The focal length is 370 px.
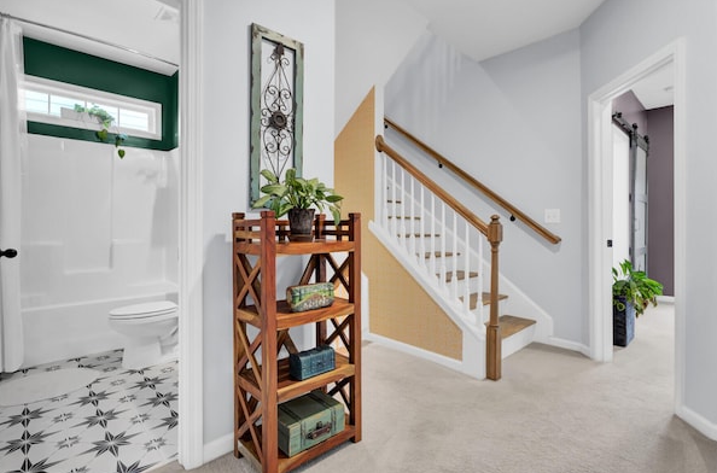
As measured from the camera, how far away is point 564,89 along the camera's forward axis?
10.1 ft

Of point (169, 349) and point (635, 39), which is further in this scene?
point (169, 349)

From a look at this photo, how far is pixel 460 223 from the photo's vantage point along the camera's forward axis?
400 centimetres

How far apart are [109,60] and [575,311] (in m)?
4.57

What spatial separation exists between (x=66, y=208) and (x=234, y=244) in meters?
2.35

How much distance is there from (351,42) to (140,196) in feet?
7.68

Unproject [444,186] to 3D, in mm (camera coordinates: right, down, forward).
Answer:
(913, -533, 3968)

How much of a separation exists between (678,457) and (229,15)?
2727 millimetres

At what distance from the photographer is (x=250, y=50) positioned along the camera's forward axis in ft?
5.58

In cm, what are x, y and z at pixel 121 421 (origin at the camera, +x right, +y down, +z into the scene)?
(-123, 96, 195)

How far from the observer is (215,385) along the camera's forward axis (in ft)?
5.37

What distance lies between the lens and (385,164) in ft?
10.8

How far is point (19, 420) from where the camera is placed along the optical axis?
1.96 metres

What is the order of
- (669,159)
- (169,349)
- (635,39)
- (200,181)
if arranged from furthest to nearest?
(669,159) → (169,349) → (635,39) → (200,181)

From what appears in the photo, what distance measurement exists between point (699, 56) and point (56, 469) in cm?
348

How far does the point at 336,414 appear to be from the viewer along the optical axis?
65.0 inches

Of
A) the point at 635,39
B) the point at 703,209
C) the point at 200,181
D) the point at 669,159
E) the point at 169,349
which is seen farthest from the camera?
the point at 669,159

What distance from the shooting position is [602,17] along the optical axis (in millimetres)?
2656

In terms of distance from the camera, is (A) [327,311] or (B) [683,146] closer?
(A) [327,311]

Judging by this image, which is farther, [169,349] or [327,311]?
[169,349]

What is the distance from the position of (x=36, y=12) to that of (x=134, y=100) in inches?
38.0

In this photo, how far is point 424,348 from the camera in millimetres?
2852

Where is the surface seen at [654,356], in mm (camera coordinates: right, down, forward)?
(2256, 913, 2869)
